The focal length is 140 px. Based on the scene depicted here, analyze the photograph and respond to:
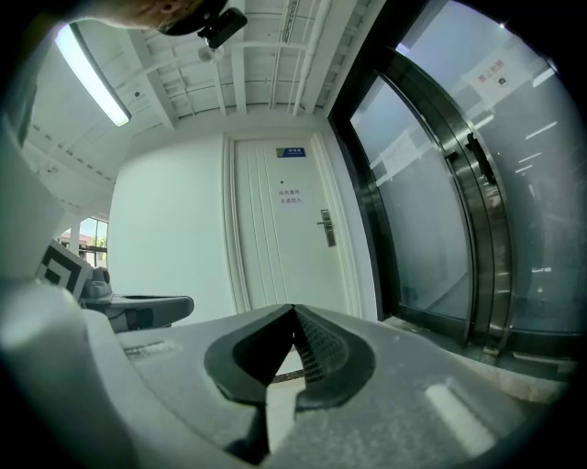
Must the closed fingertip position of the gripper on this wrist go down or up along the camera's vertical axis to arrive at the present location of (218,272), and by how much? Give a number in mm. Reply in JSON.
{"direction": "down", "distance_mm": 216}

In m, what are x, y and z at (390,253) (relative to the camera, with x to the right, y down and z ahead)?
(0.831, 0.157, 1.053)

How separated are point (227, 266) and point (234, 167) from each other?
0.848m

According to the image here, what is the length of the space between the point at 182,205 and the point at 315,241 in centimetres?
112.2

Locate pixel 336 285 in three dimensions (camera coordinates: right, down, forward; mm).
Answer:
(349, 420, 1089)

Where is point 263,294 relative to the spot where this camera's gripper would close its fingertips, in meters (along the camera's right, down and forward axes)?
(-0.221, 0.391, 0.866)

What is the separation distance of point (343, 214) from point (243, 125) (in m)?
1.356

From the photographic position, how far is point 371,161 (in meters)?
1.095

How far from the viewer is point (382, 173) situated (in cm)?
101.0

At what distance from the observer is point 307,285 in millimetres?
1046

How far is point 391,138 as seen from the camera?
824 millimetres

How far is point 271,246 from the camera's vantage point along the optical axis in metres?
1.045

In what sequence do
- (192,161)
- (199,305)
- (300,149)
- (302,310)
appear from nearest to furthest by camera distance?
(302,310) < (199,305) < (192,161) < (300,149)

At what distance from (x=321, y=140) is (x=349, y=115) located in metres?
0.466

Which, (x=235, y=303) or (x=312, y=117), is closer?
(x=235, y=303)

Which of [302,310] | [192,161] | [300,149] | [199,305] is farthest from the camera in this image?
[300,149]

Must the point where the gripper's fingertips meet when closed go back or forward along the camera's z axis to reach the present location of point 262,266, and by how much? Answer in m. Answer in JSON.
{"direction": "forward", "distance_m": 0.901}

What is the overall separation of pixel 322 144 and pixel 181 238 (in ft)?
5.103

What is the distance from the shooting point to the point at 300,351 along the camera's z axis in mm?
87

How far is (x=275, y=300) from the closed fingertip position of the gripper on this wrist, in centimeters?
99.0

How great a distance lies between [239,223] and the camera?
102.8 cm

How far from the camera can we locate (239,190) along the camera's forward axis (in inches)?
42.29

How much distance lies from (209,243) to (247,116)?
1380 mm

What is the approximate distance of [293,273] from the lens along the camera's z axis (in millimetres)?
1041

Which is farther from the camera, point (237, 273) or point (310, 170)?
point (310, 170)

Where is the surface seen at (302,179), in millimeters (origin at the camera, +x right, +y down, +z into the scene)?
(72, -510, 1200)
